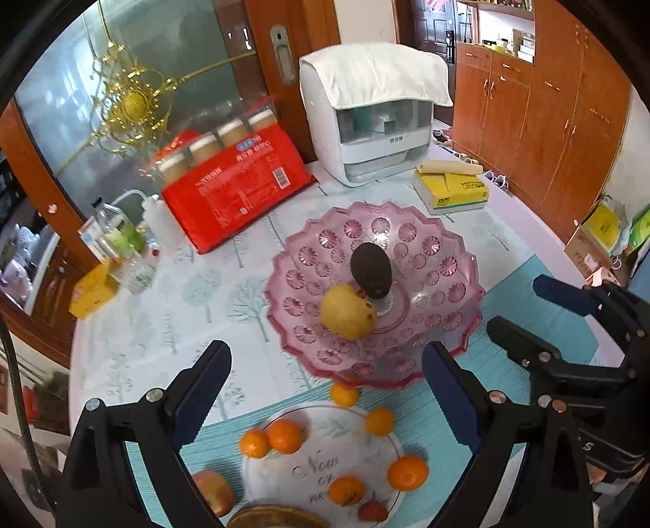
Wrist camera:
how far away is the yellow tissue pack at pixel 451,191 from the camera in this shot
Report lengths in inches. 15.7 in
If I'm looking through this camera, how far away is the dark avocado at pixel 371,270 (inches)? 13.0 in
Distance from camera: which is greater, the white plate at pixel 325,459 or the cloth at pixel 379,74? The cloth
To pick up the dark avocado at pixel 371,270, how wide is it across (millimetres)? 56 mm
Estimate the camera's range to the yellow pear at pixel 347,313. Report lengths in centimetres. 28.2 cm
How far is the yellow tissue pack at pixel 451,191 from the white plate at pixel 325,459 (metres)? 0.470 m
